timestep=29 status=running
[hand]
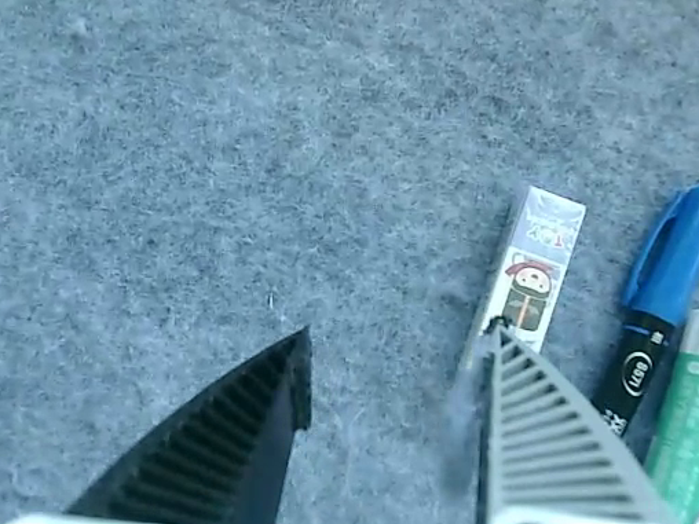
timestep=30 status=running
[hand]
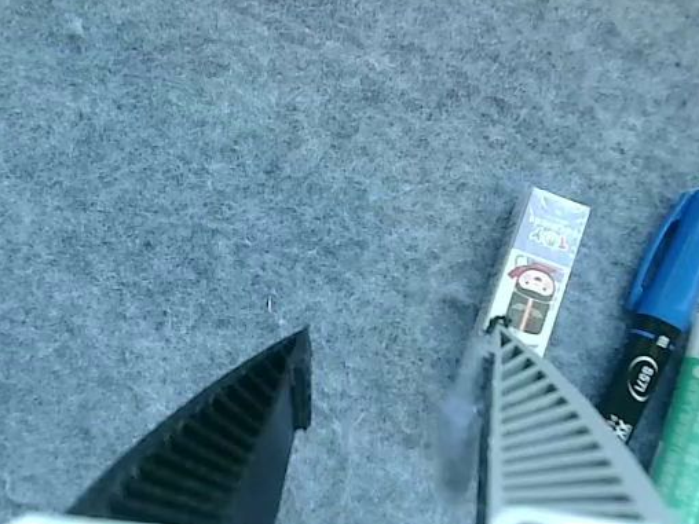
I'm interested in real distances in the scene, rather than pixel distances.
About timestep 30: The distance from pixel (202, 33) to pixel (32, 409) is 0.120 m.
